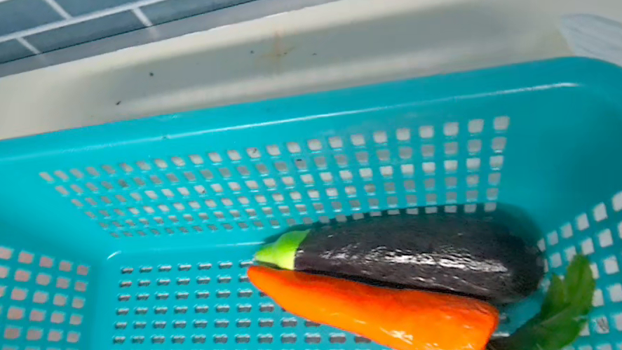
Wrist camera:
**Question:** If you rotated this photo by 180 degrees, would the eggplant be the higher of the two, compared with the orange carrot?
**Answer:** No

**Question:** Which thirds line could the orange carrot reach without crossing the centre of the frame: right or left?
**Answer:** Right

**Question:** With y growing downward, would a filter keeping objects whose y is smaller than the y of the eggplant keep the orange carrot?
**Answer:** No

